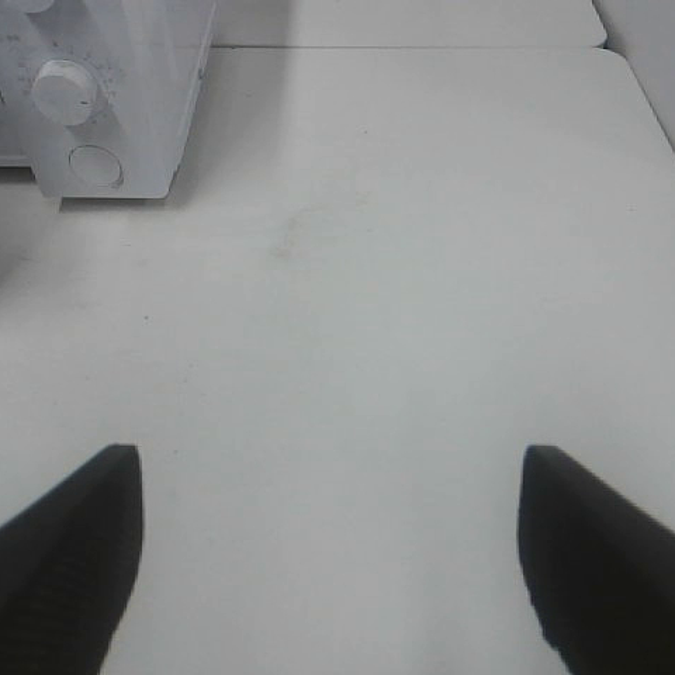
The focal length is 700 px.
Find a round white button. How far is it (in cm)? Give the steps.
Location: (66, 90)
Edge pixels: (43, 114), (87, 70)
Span in pixels = √((87 − 43)² + (114 − 70)²) = 62 px
Real span ≈ 4.0 cm
Distance from the camera = focal length × real span ÷ span in pixels = 700 × 4.0 ÷ 62 = 45.2 cm
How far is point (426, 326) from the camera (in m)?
0.454
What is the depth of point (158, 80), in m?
0.481
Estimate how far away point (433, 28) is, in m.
0.719
